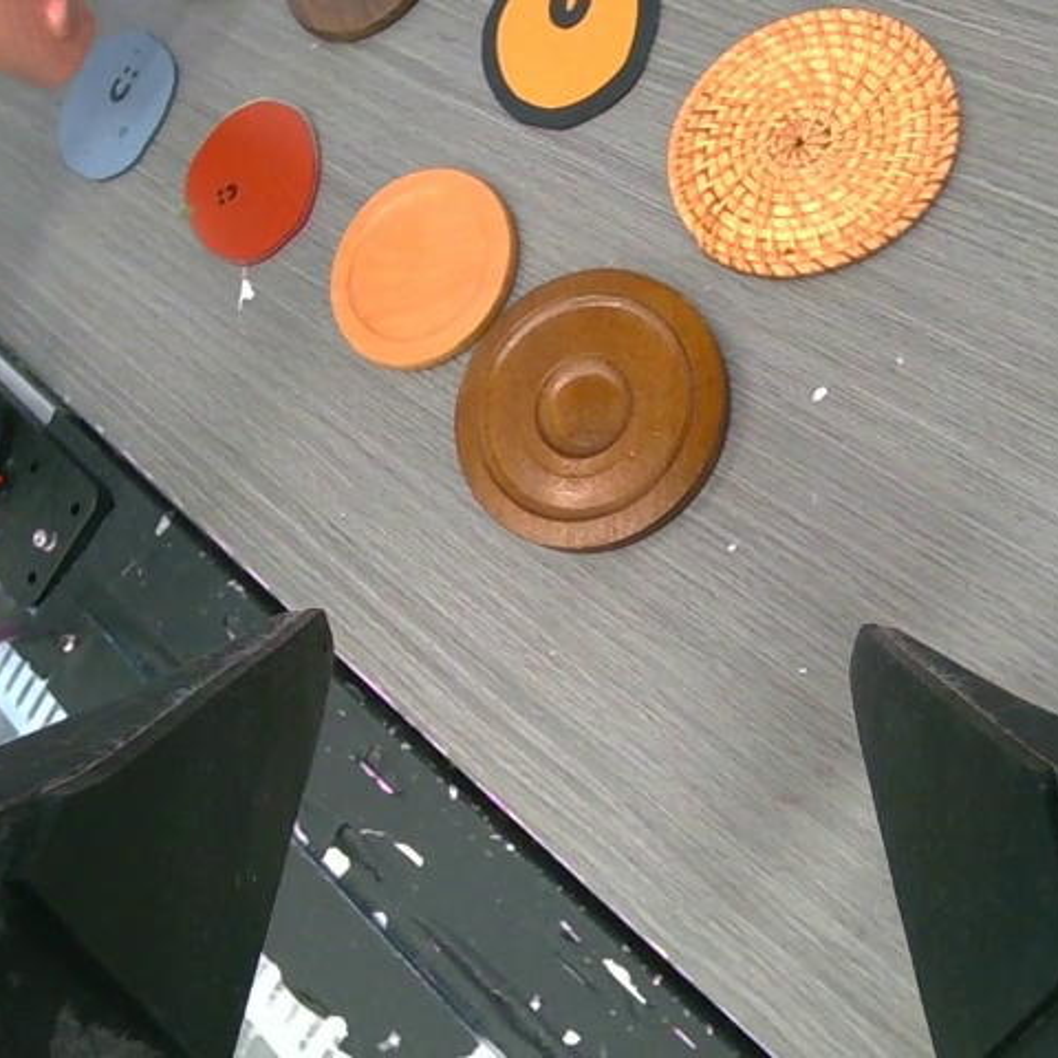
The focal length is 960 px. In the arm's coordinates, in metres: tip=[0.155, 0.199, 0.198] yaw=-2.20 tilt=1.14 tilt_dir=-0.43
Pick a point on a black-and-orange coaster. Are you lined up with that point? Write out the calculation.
Black-and-orange coaster: at (565, 49)
Where the gripper would land if lowered vertically: (807, 699)
Offset right in the image: about -0.089 m
Offset up in the image: about 0.272 m
Image right, in the arm's axes = (cos(yaw), sin(yaw)) = (cos(-2.20), sin(-2.20)) = (-0.589, -0.808)
Image up, in the arm's axes = (-sin(yaw), cos(yaw)) = (0.808, -0.589)
Move = offset right * image right + offset up * image up = -0.089 * (-0.589, -0.808) + 0.272 * (0.808, -0.589) = (0.272, -0.088) m
Target = tip + move = (0.155, 0.199) + (0.272, -0.088) = (0.427, 0.111) m
Distance to move = sqrt(0.272^2 + (-0.088)^2) = 0.286 m
Lined up (within 0.02 m)? 0.286 >= 0.02, so no
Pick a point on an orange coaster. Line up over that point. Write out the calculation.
Orange coaster: at (422, 270)
Where the gripper would land if lowered vertically: (807, 699)
Offset right in the image: about -0.154 m
Offset up in the image: about 0.181 m
Image right, in the arm's axes = (cos(yaw), sin(yaw)) = (cos(-2.20), sin(-2.20)) = (-0.589, -0.808)
Image up, in the arm's axes = (-sin(yaw), cos(yaw)) = (0.808, -0.589)
Move = offset right * image right + offset up * image up = -0.154 * (-0.589, -0.808) + 0.181 * (0.808, -0.589) = (0.237, 0.018) m
Target = tip + move = (0.155, 0.199) + (0.237, 0.018) = (0.392, 0.217) m
Distance to move = sqrt(0.237^2 + 0.018^2) = 0.238 m
Lined up to begin with (within 0.02 m)? 0.238 >= 0.02, so no
